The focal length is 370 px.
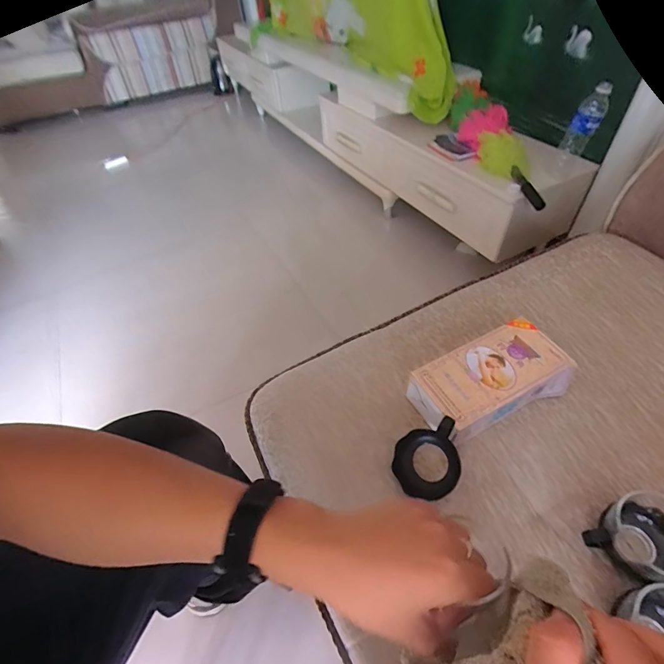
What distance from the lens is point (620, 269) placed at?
658 millimetres

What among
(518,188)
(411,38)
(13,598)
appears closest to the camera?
(13,598)

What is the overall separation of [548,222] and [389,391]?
2.709 ft

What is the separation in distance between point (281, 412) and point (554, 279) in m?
0.521

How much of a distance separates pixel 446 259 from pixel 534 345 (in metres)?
1.019

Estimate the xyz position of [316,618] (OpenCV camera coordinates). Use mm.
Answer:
(-29, 535, 701)

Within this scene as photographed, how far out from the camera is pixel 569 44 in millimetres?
963

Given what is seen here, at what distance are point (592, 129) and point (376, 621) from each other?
109.3 centimetres

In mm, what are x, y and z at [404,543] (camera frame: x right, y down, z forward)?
(52, 151, 268)

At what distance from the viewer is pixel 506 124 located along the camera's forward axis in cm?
108.0

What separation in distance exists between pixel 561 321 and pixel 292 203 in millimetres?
1302

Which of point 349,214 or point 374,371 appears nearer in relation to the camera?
point 374,371

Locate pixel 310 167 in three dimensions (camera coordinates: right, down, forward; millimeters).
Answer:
(-90, -685, 1564)

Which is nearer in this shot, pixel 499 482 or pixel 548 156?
pixel 499 482

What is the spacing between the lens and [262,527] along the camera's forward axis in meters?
0.266

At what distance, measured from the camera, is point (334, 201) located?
1.608m

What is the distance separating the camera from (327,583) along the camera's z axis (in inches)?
10.28

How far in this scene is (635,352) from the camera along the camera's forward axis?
21.81 inches

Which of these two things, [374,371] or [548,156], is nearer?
[374,371]

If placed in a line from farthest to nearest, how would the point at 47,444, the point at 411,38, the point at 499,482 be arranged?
1. the point at 411,38
2. the point at 499,482
3. the point at 47,444

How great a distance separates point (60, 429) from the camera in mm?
301

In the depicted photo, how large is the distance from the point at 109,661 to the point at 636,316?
2.634 ft

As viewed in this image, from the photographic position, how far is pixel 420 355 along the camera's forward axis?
0.575 metres
